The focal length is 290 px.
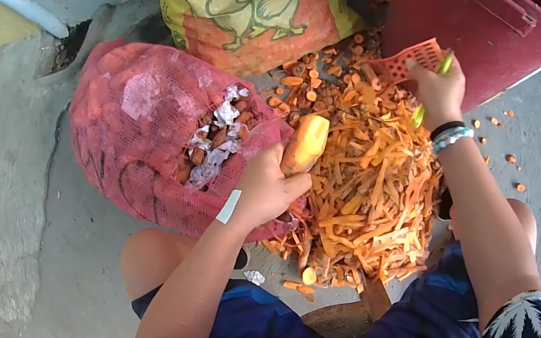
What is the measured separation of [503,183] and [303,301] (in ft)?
2.290

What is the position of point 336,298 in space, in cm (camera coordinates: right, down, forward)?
(17.8, 34.4, 71.9)

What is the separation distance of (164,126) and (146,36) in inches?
23.12

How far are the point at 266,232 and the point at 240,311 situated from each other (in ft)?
1.114

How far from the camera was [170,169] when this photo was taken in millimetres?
664

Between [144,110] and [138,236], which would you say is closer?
[138,236]

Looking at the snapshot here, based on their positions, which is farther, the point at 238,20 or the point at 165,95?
the point at 165,95

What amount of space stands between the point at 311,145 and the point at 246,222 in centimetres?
11.1

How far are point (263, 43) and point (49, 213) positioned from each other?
108.1 centimetres

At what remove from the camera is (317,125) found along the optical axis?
1.090 ft

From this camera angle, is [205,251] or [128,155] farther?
[128,155]

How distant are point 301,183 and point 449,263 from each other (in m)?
0.234

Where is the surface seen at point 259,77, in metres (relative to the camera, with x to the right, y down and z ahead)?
(-0.032, -0.275, 0.851)

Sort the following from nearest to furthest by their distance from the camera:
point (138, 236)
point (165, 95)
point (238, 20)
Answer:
point (138, 236), point (238, 20), point (165, 95)

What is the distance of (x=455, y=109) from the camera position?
0.287m

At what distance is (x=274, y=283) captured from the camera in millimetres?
764

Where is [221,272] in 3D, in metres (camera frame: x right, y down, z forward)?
(-0.053, 0.109, 0.295)

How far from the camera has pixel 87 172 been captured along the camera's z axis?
691mm

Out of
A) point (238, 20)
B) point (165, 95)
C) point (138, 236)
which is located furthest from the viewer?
point (165, 95)

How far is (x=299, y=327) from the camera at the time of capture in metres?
0.399

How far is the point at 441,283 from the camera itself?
0.316 metres

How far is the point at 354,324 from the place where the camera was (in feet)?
1.431

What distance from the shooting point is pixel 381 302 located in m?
0.515
